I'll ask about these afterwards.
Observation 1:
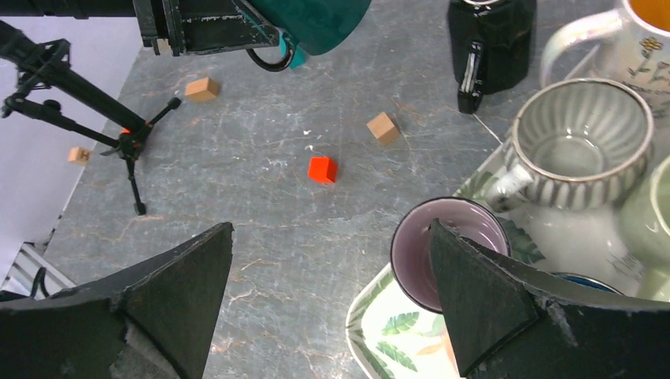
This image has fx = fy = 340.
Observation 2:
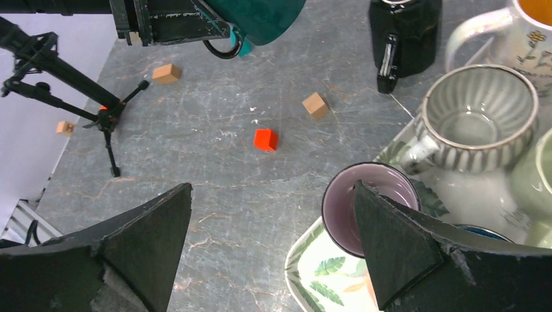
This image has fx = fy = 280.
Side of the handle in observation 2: right.
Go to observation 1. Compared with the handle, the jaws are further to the left in the image.
